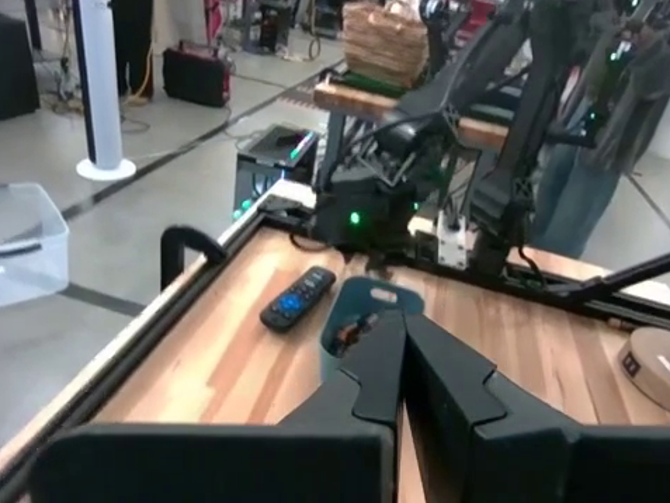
Q1. what is distance of the spot at <107, 82> to the camera
A1. 2.41 m.

Q2. Check: the spot at <143, 37> nearer than 2.2 m to camera? (yes/no)
A2. No.

Q3. What distance is the spot at <73, 141> from the camera at?
A3. 2.98 m.

Q4. How far away does the spot at <219, 83> sit from the point where this was shot?
A4. 3.78 m.

